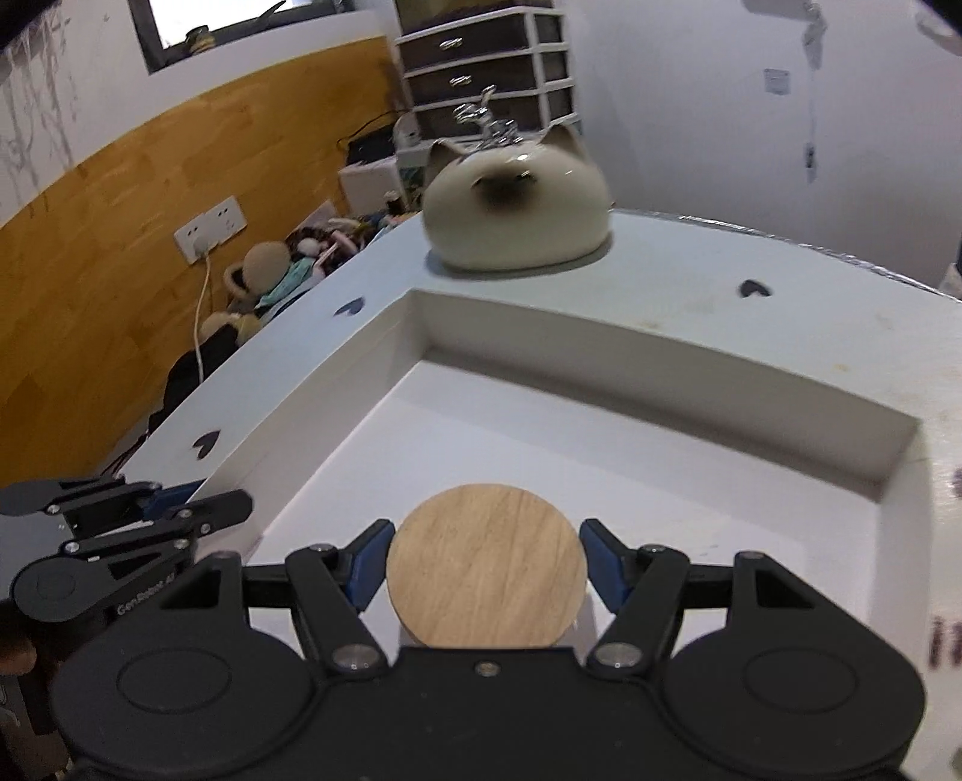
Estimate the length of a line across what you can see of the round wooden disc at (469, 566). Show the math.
Physical span ≈ 5.4 cm
Edges: (386, 566), (587, 566)
Span in pixels = 587 - 386 = 201 px
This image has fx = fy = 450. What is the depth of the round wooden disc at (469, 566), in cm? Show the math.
Distance = focal length × physical span / span in pixels = 450 × 5.4 / 201 = 12.1 cm
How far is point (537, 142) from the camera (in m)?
0.328
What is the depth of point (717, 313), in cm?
29.6
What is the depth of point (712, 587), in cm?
8.0
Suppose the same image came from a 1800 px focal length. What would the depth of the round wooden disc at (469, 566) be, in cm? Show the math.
Distance = focal length × physical span / span in pixels = 1800 × 5.4 / 201 = 48.4 cm
